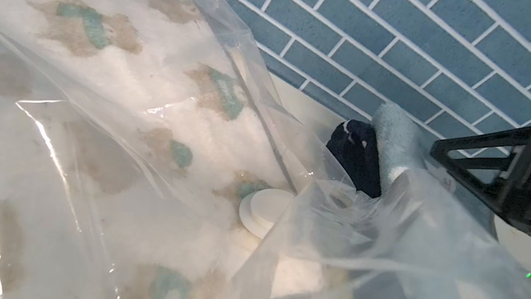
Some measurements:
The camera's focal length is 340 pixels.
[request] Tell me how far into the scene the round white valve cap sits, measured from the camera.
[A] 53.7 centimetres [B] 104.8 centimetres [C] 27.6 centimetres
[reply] C
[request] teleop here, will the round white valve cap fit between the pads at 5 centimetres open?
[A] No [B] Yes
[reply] B
